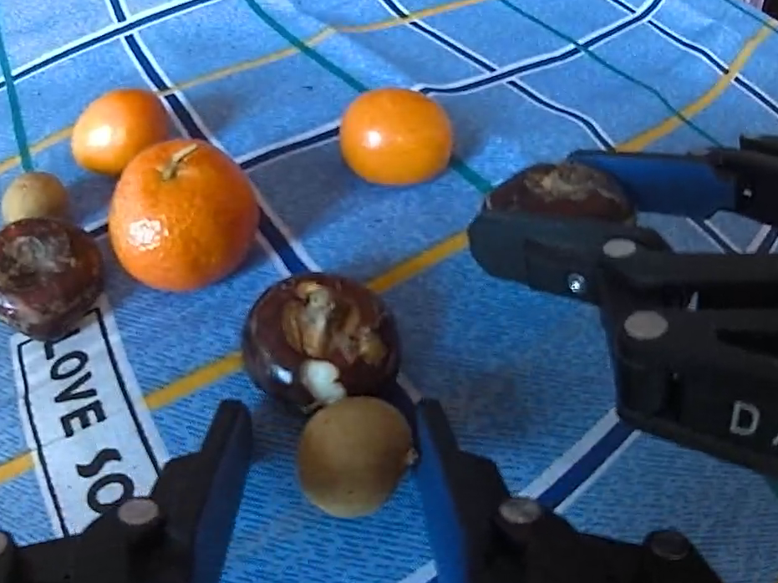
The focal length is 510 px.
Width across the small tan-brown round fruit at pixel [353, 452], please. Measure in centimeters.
2.4
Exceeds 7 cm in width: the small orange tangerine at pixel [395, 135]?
no
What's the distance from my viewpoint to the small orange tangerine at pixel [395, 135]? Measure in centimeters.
16.7
